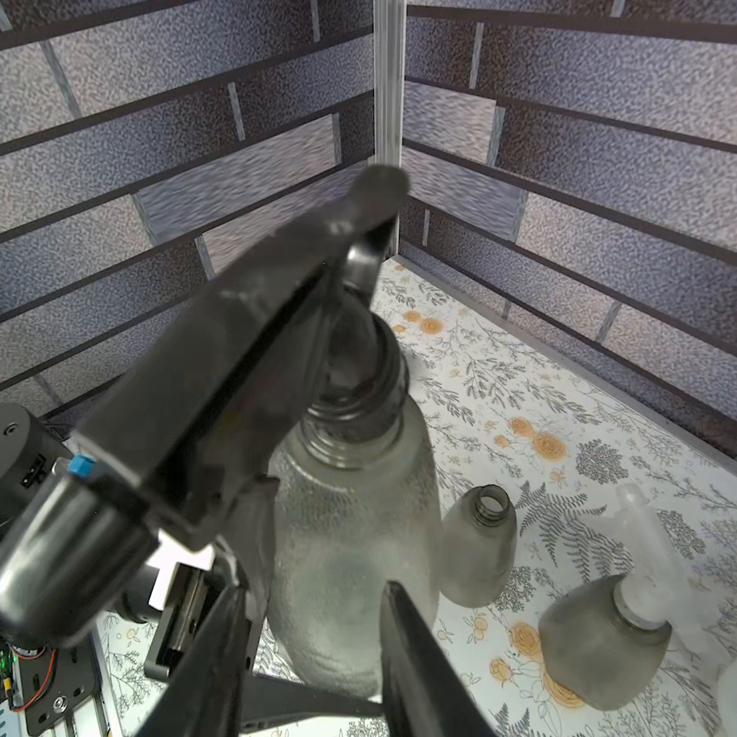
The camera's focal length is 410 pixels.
If this photo were mirrored horizontally, which would appear on the left, the bottle seen at (476, 551) or the white nozzle seen at (656, 592)?

The white nozzle.

Suppose the white nozzle seen at (656, 592) and the bottle seen at (476, 551) switched positions. On which side of the bottle seen at (476, 551) would the white nozzle seen at (656, 592) then be, right or left?

Left.

